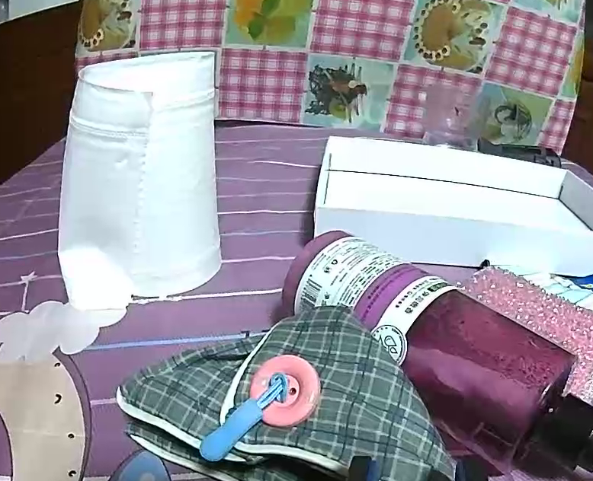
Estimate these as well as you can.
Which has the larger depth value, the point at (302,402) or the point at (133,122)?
the point at (133,122)
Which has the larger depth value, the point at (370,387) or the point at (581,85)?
the point at (581,85)
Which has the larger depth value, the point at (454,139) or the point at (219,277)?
the point at (454,139)
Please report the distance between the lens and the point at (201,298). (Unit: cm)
27.8 cm
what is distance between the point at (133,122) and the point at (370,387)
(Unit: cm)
17.9 cm
